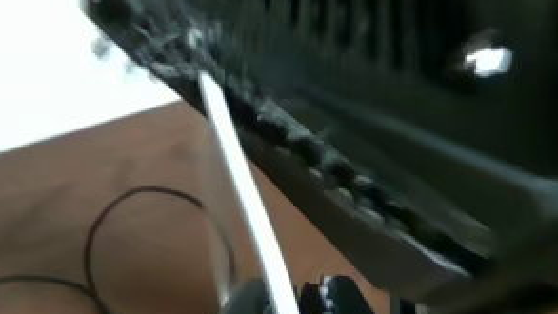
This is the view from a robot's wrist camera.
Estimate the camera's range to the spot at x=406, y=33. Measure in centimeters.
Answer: 10.8 centimeters
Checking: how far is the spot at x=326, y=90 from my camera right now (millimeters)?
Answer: 96 millimeters
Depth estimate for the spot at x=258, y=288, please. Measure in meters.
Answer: 0.088 meters
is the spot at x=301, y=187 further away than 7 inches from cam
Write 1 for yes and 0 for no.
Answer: 0
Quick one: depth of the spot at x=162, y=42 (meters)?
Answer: 0.097 meters
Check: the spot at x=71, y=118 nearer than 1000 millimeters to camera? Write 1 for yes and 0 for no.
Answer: 1
